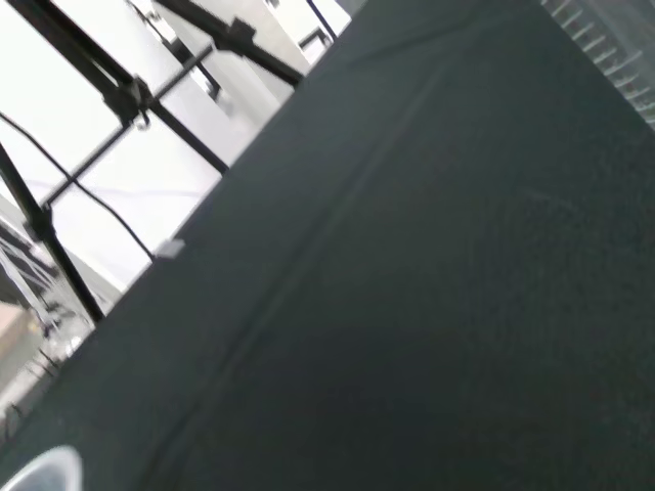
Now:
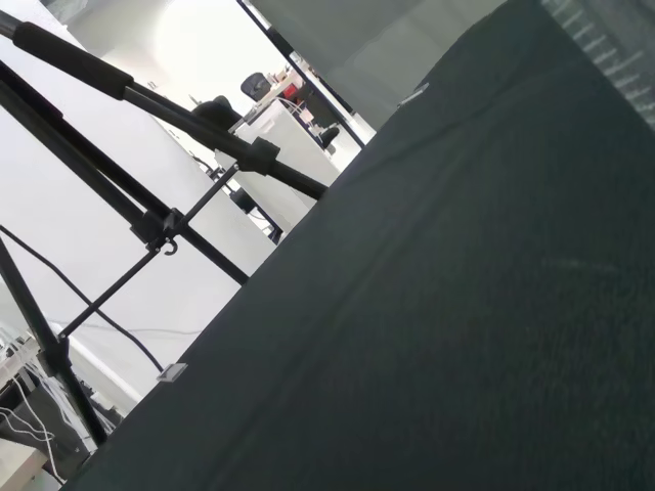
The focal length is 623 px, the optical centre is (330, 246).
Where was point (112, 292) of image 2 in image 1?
[88, 163]
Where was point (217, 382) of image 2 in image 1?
[224, 262]
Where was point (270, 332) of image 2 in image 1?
[270, 222]
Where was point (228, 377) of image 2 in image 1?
[235, 260]
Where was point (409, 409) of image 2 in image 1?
[414, 302]
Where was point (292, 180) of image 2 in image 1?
[268, 64]
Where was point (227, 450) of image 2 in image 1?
[250, 323]
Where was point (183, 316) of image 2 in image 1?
[126, 174]
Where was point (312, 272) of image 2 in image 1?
[304, 168]
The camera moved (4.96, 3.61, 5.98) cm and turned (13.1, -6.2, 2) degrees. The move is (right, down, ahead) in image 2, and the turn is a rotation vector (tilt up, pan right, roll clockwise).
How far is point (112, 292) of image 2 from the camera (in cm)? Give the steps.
In image 1: (88, 163)
Lens distortion: small
With the camera's turn undone = (88, 163) rotated by (-13.1, 6.2, -2) degrees = (163, 314)
Parallax in x = 163 - 112 = 51 px
Pixels from centre = 163 - 330 = -167 px
Depth = (focal length * move right - pixels from centre * move ahead) / parallax = (623 * 4.96 - (-167) * 5.98) / 51 = (3090.08 - (-998.66)) / 51 = 4088.74 / 51 = 80.2 cm
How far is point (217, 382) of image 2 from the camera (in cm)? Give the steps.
In image 1: (224, 262)
Lens distortion: small
With the camera's turn undone = (224, 262) rotated by (-13.1, 6.2, -2) degrees = (293, 410)
Parallax in x = 293 - 217 = 76 px
Pixels from centre = 293 - 330 = -37 px
Depth = (focal length * move right - pixels from centre * move ahead) / parallax = (623 * 4.96 - (-37) * 5.98) / 76 = (3090.08 - (-221.26)) / 76 = 3311.34 / 76 = 43.6 cm
